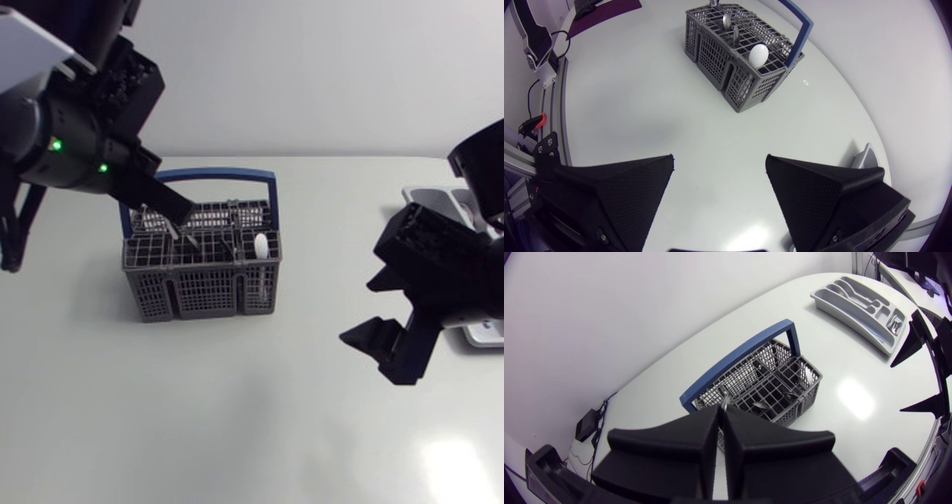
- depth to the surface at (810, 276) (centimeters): 64.7
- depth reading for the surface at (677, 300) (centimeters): 57.4
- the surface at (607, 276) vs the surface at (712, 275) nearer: surface at (607, 276)
